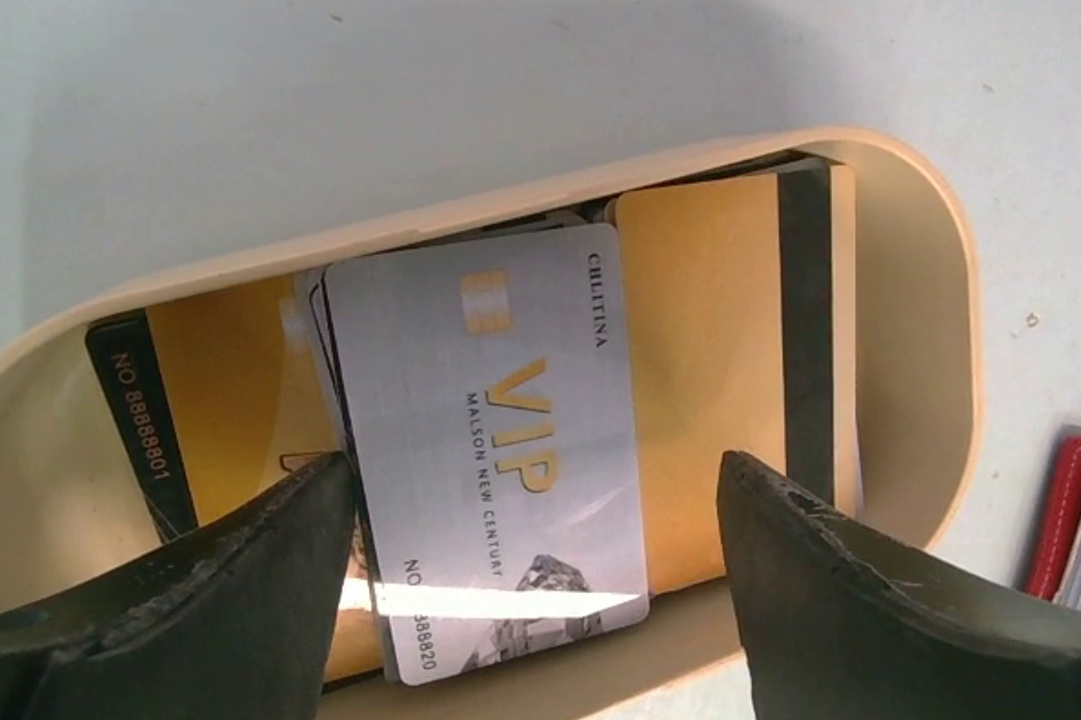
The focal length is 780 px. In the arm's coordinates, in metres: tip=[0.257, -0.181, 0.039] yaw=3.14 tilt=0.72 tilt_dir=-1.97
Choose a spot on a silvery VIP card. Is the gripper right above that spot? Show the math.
Silvery VIP card: pixel (483, 348)
Going straight down, the gripper lands at: (528, 465)
Offset right in the picture ≈ -0.008 m
Offset up in the picture ≈ 0.024 m
Picture right, in the arm's axes = (cos(yaw), sin(yaw)) = (cos(3.14), sin(3.14)) = (-1.000, 0.002)
Picture up, in the arm's axes = (-sin(yaw), cos(yaw)) = (-0.002, -1.000)
Move = offset right × picture right + offset up × picture up = -0.008 × (-1.000, 0.002) + 0.024 × (-0.002, -1.000) = (0.008, -0.024) m
New position = tip + move = (0.257, -0.181) + (0.008, -0.024) = (0.265, -0.205) m
Distance to move = √(0.008² + (-0.024)²) = 0.025 m
Lined up (within 0.02 m)? 0.025 ≥ 0.02, so no
